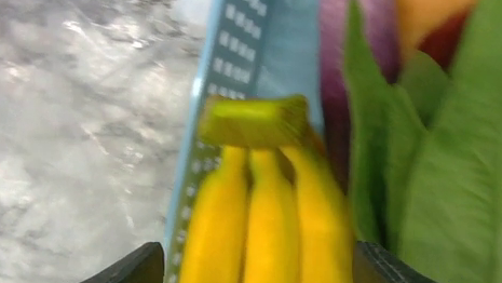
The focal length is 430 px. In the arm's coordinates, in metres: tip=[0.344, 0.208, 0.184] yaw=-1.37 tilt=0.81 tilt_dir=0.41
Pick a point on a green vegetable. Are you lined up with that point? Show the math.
Green vegetable: at (480, 189)
Where the gripper would land, going straight down: (299, 213)
Offset right in the image: about 0.078 m
Offset up in the image: about 0.020 m
Image right, in the arm's axes = (cos(yaw), sin(yaw)) = (cos(-1.37), sin(-1.37)) = (0.199, -0.980)
Image up, in the arm's axes = (-sin(yaw), cos(yaw)) = (0.980, 0.199)
Move = offset right * image right + offset up * image up = 0.078 * (0.199, -0.980) + 0.020 * (0.980, 0.199) = (0.035, -0.072) m
Target = tip + move = (0.344, 0.208) + (0.035, -0.072) = (0.379, 0.136) m
Distance to move = sqrt(0.035^2 + (-0.072)^2) = 0.080 m
Lined up (within 0.02 m)? 0.080 >= 0.02, so no
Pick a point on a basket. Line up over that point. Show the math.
Basket: at (261, 41)
Where the gripper would land, going straight down: (299, 213)
Offset right in the image: about -0.034 m
Offset up in the image: about 0.112 m
Image right, in the arm's axes = (cos(yaw), sin(yaw)) = (cos(-1.37), sin(-1.37)) = (0.199, -0.980)
Image up, in the arm's axes = (-sin(yaw), cos(yaw)) = (0.980, 0.199)
Move = offset right * image right + offset up * image up = -0.034 * (0.199, -0.980) + 0.112 * (0.980, 0.199) = (0.103, 0.056) m
Target = tip + move = (0.344, 0.208) + (0.103, 0.056) = (0.447, 0.264) m
Distance to move = sqrt(0.103^2 + 0.056^2) = 0.117 m
Lined up already (within 0.02 m)? 0.117 >= 0.02, so no
